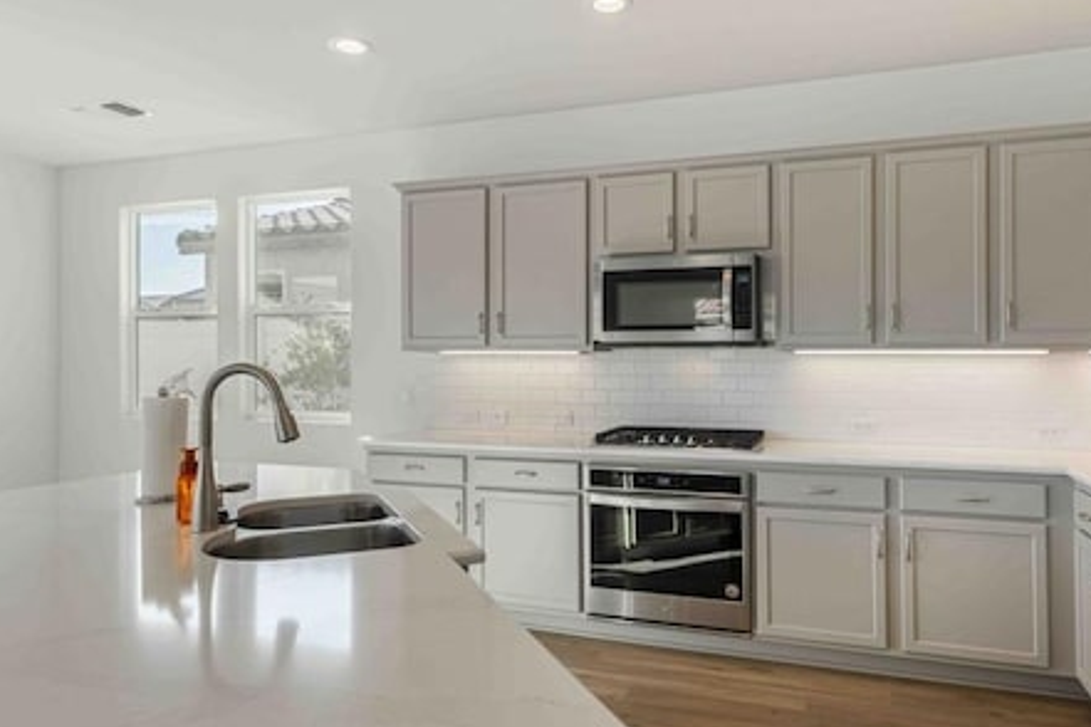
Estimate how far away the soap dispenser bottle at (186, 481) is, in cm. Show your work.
Endpoints: (190, 446), (182, 525)
Actual size ≈ 19.3 cm
Size in the image = √((190 - 182)² + (525 - 446)²) = 79 px
Focal length ≈ 820 px
Depth = focal length × actual size / size in the image = 820 × 19.3 / 79 = 200.3 cm
